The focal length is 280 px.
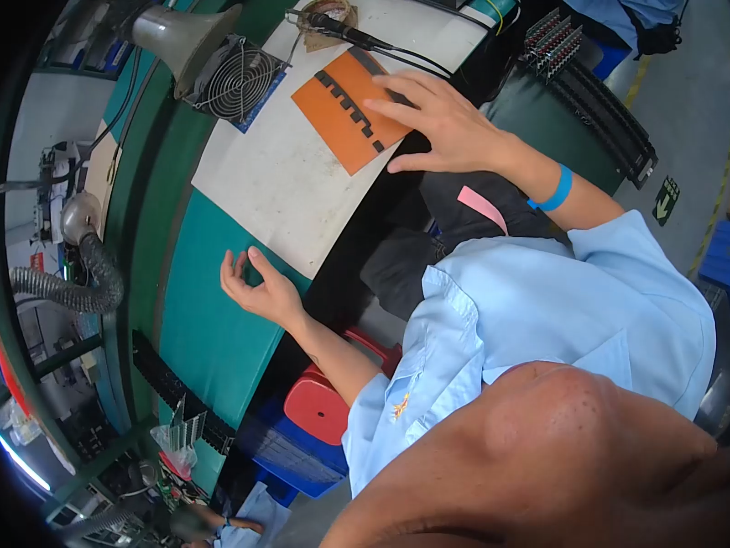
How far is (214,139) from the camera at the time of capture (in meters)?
0.41

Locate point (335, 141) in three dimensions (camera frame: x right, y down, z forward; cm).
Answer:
(-4.5, -18.3, 35.9)

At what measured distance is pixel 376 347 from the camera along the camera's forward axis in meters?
1.13

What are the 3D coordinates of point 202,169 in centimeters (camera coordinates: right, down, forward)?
(-30.5, -18.8, 42.8)

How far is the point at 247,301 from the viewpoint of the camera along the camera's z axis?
37.4cm

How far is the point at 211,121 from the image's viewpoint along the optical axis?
0.40 meters

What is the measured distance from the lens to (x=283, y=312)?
38.9 centimetres

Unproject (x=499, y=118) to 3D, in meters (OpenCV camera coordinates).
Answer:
(0.296, -0.359, 0.515)

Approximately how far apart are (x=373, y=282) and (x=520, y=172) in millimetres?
418

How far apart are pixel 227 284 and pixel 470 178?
1.503ft

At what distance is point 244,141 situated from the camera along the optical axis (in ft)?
1.30

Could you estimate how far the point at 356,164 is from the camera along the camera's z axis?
35.9 cm

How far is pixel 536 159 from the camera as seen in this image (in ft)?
0.85

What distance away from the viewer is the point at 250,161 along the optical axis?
401 mm
